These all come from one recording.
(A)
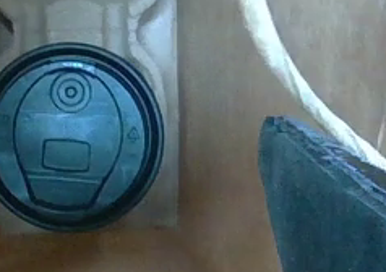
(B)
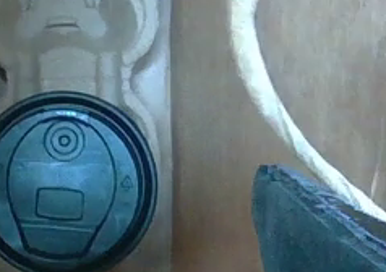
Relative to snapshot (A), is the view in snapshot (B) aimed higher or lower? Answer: higher
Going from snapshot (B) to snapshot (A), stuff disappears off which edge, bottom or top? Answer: top
